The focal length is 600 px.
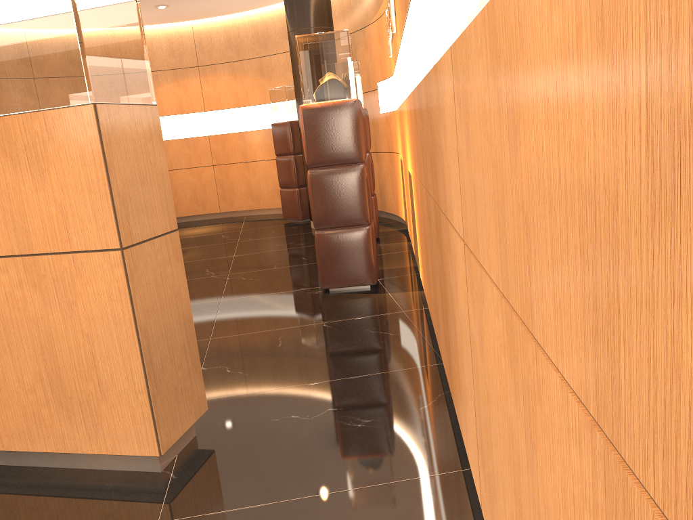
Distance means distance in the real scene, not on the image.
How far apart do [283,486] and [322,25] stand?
669 cm

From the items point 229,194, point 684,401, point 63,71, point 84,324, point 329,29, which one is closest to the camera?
point 684,401

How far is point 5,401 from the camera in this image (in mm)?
2470

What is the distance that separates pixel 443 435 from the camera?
97.4 inches

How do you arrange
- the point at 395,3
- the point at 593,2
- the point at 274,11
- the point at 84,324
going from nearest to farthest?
the point at 593,2, the point at 84,324, the point at 395,3, the point at 274,11

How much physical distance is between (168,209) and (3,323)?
0.78 meters

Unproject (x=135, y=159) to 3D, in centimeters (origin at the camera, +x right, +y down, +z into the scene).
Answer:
(-80, -38, 228)

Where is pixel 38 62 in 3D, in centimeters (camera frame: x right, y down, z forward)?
(-107, -69, 209)

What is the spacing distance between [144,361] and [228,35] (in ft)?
28.8

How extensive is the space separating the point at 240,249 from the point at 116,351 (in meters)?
5.09

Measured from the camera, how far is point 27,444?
98.2 inches

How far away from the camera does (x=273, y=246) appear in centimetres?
728

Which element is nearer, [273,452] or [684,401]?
[684,401]

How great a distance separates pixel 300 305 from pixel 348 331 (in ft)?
2.73

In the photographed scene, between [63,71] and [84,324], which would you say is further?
[84,324]

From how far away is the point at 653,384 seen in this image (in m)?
0.48

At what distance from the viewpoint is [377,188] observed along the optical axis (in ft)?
28.1

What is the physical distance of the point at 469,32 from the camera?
1.22 m

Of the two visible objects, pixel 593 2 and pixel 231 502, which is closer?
pixel 593 2

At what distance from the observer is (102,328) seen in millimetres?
2269

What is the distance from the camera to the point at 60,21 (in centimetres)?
203

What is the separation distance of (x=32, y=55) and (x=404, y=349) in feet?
7.67

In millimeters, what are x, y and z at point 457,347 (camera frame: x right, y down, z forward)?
(390, 307, 2102)
